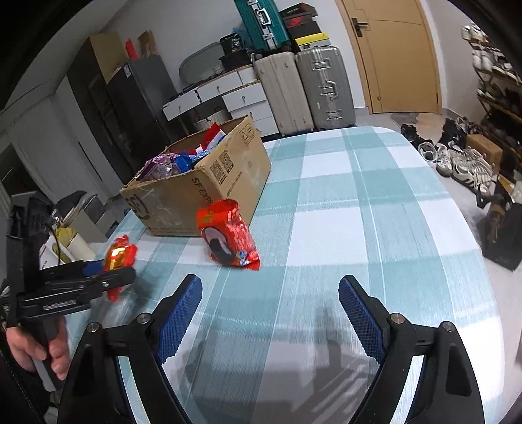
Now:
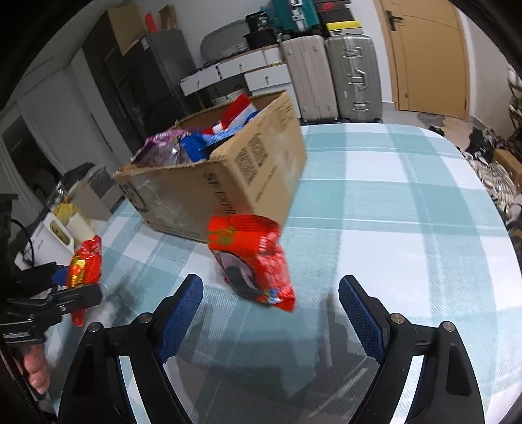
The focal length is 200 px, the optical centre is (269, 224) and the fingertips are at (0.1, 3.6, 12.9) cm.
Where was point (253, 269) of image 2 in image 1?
[226, 236]
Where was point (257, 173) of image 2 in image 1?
[226, 177]
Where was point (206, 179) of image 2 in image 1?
[193, 182]
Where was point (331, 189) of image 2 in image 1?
[289, 186]
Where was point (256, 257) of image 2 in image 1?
[226, 226]
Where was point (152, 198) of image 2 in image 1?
[154, 204]
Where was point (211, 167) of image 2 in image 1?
[196, 173]
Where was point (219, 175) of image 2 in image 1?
[201, 179]
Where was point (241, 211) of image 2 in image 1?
[216, 200]
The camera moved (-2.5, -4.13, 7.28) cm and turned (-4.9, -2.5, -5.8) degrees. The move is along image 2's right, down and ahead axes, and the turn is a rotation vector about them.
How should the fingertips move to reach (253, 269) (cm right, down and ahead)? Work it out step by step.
In image 1: (226, 236)
Lens distortion: small
With the camera's turn undone = (226, 236) rotated by (4.9, 2.5, 5.8) degrees = (235, 215)
Parallax in y = 215 - 269 = -54 px
Pixels from centre = 215 - 224 = -9 px
Depth = (focal length · move down - pixels from centre · move ahead) / parallax = (200 · (-4.13) - (-9) · 7.28) / (-54) = (-826 - (-65.52)) / (-54) = -760.48 / (-54) = 14.1 cm
Right of the camera = (x - centre x) · depth / focal length = (253 - 269) · 14.1 / 200 = -1.1 cm
Down from the camera = (y - centre y) · depth / focal length = (269 - 224) · 14.1 / 200 = 3.2 cm
Offset = (right, down, depth) - fingertips = (-1.1, 3.2, 14.1) - (0.1, 3.6, 12.9) = (-1.2, -0.4, 1.2) cm
Between the fingers? maybe
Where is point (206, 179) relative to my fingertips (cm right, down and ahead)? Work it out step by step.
In image 1: (193, 182)
Lens distortion: too large to triangulate
Depth by eye ≈ 15.0 cm
Right of the camera ≈ -5.0 cm
Down from the camera ≈ -3.5 cm
Offset = (right, down, depth) - fingertips = (-5.0, -3.5, 15.0) - (0.1, 3.6, 12.9) = (-5.1, -7.1, 2.1) cm
Between the fingers? no
